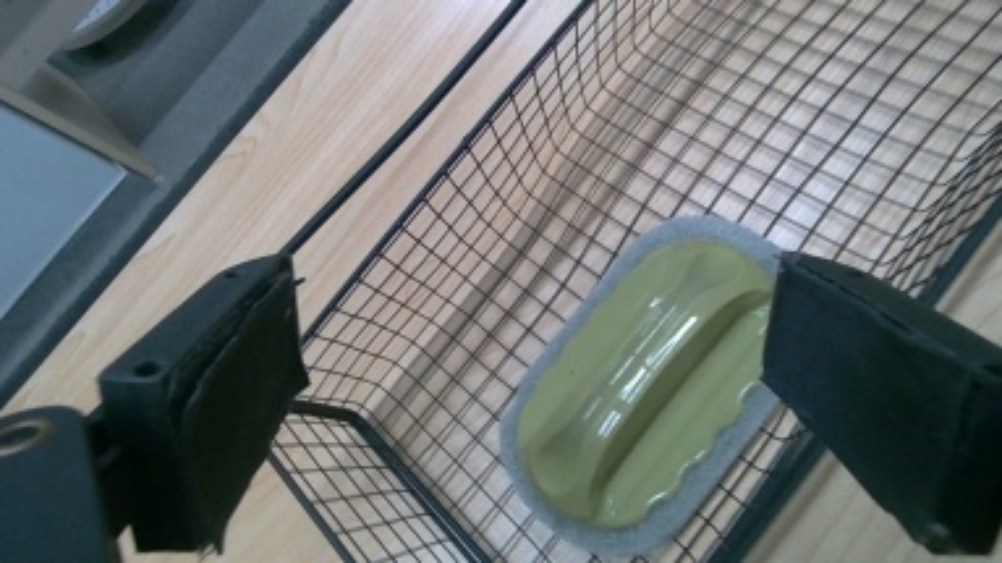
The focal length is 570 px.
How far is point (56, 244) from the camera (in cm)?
119.8
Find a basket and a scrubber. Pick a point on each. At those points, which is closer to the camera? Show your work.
Basket: pixel (773, 85), depth ≈ 25.7 cm
Scrubber: pixel (642, 407), depth ≈ 19.1 cm
Compare the depths: 19.1 < 25.7
Closer to the camera: scrubber
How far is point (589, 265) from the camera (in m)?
0.259
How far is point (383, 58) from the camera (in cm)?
35.2
